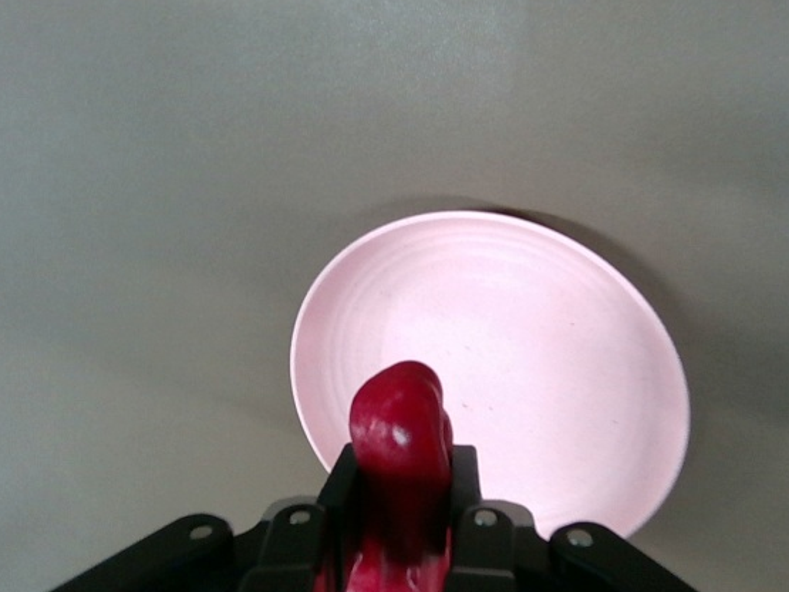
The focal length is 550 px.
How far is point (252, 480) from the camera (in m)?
0.375
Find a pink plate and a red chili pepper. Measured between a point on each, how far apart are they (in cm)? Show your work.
Pink plate: at (556, 362), depth ≈ 27.2 cm
Red chili pepper: at (401, 433), depth ≈ 12.9 cm
Offset across the image ≈ 6.6 cm
Depth offset = 27.2 - 12.9 = 14.3 cm
Total distance = √(offset across the image² + depth offset²) = √(6.6² + 14.3²) = 15.7 cm
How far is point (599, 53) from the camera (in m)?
0.227
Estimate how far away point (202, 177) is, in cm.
30.4
